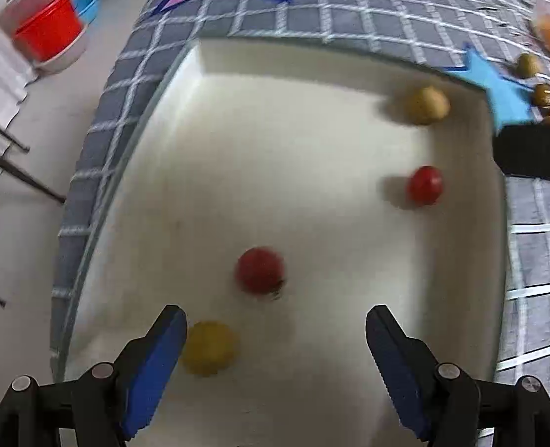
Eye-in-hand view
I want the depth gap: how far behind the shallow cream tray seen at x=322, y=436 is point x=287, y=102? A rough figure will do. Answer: 3 inches
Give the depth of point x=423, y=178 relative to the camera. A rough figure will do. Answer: 6 inches
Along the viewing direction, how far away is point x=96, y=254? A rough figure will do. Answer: 6 inches
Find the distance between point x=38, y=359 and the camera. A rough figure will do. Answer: 26 inches
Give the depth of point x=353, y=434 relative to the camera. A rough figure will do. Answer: 5 inches
